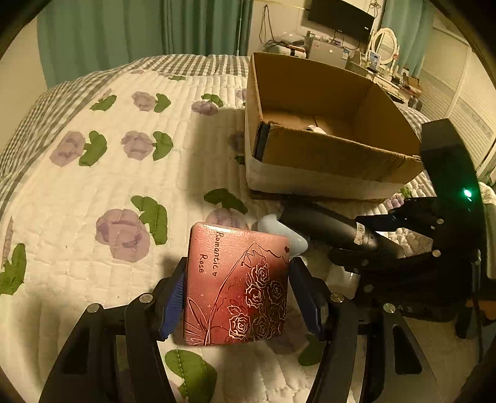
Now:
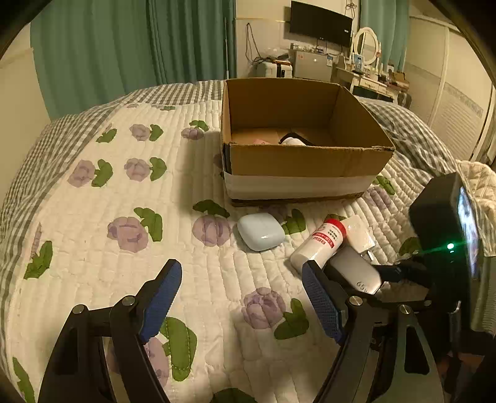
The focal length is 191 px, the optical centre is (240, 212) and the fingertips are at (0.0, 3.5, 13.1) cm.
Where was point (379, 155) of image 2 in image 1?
[417, 165]
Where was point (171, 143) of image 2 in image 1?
[179, 116]
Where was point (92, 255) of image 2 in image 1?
[76, 266]
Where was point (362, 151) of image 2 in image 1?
[404, 158]
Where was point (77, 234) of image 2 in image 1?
[56, 235]
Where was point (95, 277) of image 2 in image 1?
[81, 298]
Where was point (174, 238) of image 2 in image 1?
[182, 240]
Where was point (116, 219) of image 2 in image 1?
[107, 212]
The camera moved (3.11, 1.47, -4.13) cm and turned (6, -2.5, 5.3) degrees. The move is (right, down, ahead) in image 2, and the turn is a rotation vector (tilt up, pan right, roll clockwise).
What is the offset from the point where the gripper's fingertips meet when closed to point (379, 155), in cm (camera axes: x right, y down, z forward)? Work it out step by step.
In image 1: (417, 165)
Lens distortion: too large to triangulate
Depth ≈ 18.3 cm
Right of the camera ≈ 17.4 cm
Down from the camera ≈ -7.1 cm
Offset = (right, down, depth) − fingertips = (17.4, -7.1, 18.3) − (0.0, 3.5, 13.1) = (17.4, -10.6, 5.2) cm
Between the fingers? no
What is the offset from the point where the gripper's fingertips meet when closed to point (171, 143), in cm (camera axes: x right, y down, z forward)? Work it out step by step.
In image 1: (179, 116)
Lens distortion: large, but it has little effect on this depth
Without the rotation = (179, 116) rotated by (-6, 2.5, -5.3) degrees = (183, 146)
Shift in x = 183 − 171 = 12 px
Pixels from centre = 183 − 240 = -57 px
Depth = (focal length × move right − pixels from centre × move ahead) / shift = (191 × 3.11 − (-57) × (-4.13)) / 12 = (594.01 − 235.41) / 12 = 358.6 / 12 = 29.9 cm
Right of the camera ≈ -11.9 cm
Down from the camera ≈ -11.9 cm
Offset = (right, down, depth) − fingertips = (-11.9, -11.9, 29.9) − (0.0, 3.5, 13.1) = (-11.9, -15.4, 16.8) cm
Between the fingers? no
